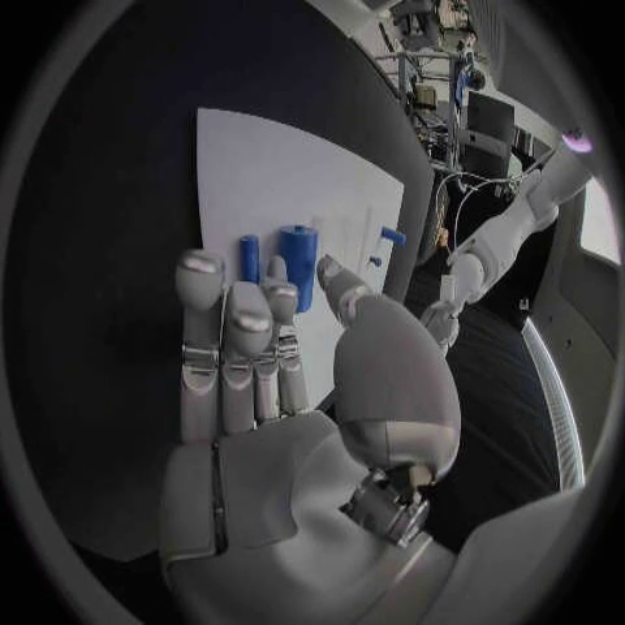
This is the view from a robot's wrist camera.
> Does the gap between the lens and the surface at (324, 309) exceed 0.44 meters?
nope
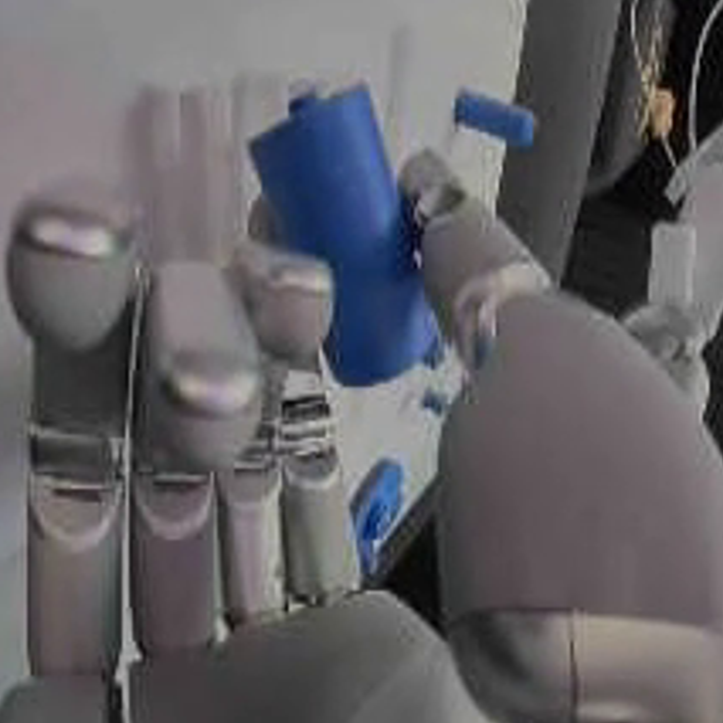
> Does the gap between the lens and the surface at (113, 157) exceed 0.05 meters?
yep
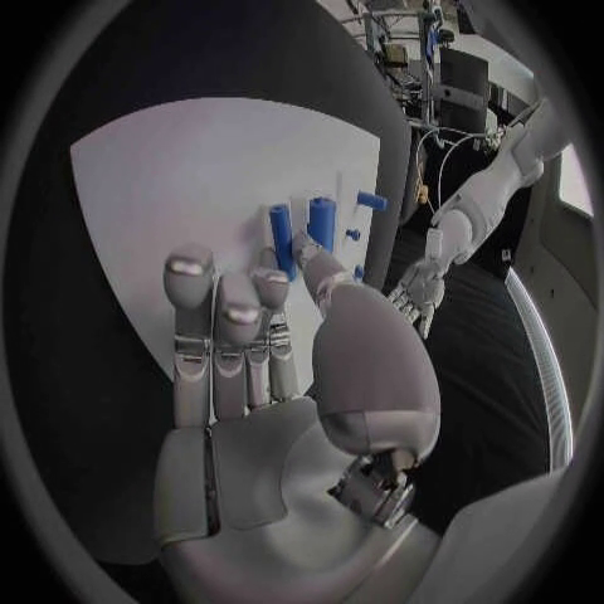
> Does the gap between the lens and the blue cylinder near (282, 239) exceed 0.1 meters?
yep
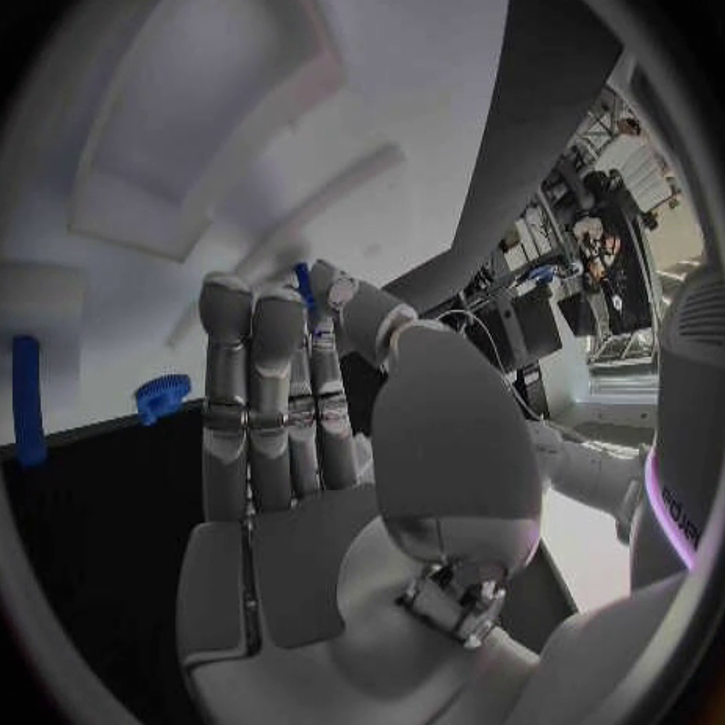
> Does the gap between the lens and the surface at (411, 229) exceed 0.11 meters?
yep
